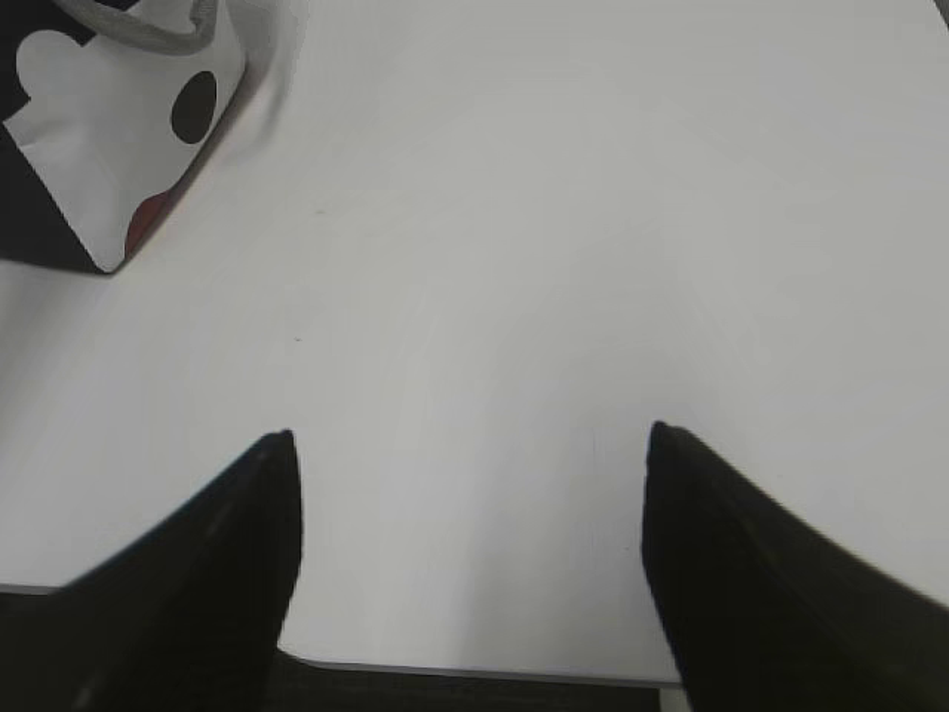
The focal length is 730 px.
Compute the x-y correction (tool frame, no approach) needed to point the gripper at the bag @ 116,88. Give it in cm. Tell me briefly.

Shift 18.9 cm to the left and 2.7 cm up.

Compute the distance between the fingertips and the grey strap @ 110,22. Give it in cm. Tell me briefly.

Around 35.5 cm to the grey strap @ 110,22.

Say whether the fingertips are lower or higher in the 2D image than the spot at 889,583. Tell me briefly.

The fingertips are higher in the 2D image.

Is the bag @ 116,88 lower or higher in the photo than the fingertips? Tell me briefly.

The bag @ 116,88 is higher in the photo.

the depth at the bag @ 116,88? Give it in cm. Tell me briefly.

The bag @ 116,88 sits about 40.4 cm away.

